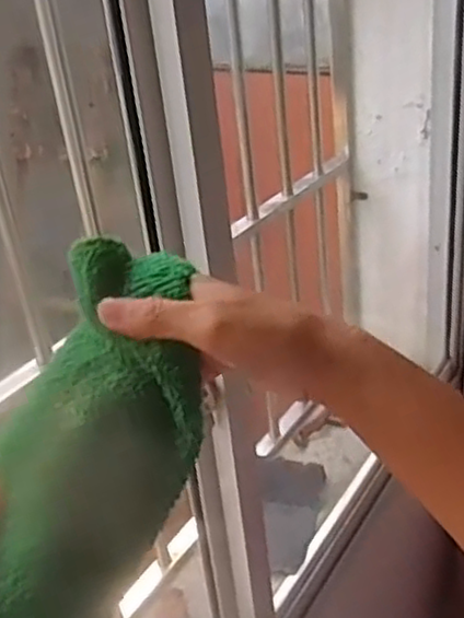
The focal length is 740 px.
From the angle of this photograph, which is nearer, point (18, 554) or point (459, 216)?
point (18, 554)

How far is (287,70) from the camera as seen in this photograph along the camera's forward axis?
1277 millimetres

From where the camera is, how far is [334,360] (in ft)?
1.189

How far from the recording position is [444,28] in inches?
50.20

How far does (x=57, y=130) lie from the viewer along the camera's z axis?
34.52 inches

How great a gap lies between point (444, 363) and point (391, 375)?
4.345 ft

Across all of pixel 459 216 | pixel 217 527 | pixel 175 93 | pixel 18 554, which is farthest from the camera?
pixel 459 216

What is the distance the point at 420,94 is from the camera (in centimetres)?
137.9

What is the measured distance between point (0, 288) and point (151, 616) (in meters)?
0.627

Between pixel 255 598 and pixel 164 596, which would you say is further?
pixel 164 596

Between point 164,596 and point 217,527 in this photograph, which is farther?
point 164,596

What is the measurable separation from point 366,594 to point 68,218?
4.211 feet

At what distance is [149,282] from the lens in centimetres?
37.2

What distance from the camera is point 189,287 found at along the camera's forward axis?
37.5 centimetres

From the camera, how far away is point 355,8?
138.2cm

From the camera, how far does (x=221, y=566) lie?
36.66 inches

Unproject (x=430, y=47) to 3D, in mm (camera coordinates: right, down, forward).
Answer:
(358, -472, 1303)

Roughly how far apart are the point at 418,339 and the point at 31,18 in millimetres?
1110

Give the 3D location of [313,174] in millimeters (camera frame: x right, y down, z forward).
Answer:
(162, -266, 1439)

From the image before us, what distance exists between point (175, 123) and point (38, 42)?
28.0 cm

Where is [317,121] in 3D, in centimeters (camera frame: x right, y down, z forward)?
(16.9, -36.7, 142.7)

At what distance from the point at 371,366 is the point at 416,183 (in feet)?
3.916

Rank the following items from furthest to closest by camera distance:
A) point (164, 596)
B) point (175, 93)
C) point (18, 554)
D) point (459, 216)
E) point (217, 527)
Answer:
1. point (459, 216)
2. point (164, 596)
3. point (217, 527)
4. point (175, 93)
5. point (18, 554)
